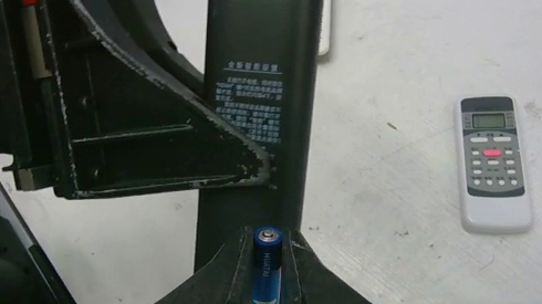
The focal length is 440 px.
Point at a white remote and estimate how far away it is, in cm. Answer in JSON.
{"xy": [494, 200], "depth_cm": 35.9}
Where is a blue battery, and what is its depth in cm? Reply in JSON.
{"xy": [267, 237], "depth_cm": 14.1}
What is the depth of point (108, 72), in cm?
17.7
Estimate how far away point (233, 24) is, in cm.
16.7
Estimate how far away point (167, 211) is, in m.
0.451
